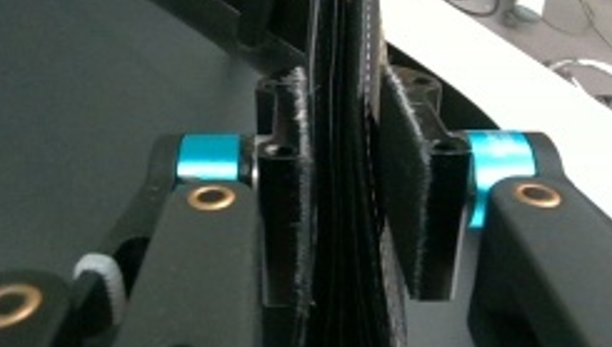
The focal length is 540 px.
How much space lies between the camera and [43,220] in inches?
6.46

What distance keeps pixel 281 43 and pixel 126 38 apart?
6.1 centimetres

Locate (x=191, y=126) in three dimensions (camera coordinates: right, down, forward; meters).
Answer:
(-0.041, -0.017, 0.195)

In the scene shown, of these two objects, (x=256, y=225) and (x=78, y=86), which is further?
(x=78, y=86)

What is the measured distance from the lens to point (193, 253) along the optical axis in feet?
0.214

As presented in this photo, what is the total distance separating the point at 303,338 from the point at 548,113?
0.733ft

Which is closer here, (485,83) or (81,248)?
(81,248)

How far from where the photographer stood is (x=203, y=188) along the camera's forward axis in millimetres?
79

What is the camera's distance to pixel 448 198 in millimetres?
86

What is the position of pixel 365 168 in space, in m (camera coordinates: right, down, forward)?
(0.011, -0.001, 0.101)

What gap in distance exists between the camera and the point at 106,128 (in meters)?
0.186

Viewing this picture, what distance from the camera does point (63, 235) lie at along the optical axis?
163mm

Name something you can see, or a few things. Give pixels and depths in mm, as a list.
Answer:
- upright black wallet (345, 156): 102 mm

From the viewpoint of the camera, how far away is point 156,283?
0.061 meters

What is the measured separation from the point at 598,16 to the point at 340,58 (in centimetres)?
159.7

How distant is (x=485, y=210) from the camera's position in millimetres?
78

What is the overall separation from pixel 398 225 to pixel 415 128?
18mm

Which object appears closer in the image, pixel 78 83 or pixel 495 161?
pixel 495 161
